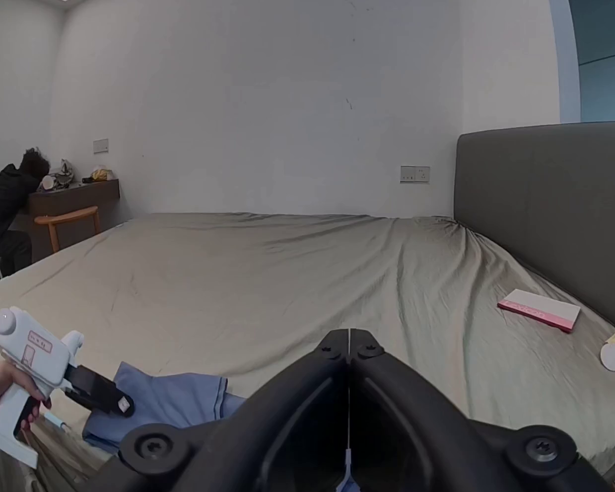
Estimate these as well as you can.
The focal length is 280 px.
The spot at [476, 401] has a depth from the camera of 0.36 m.
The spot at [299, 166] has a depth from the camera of 1.56 m.
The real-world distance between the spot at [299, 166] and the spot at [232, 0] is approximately 1.18 m.
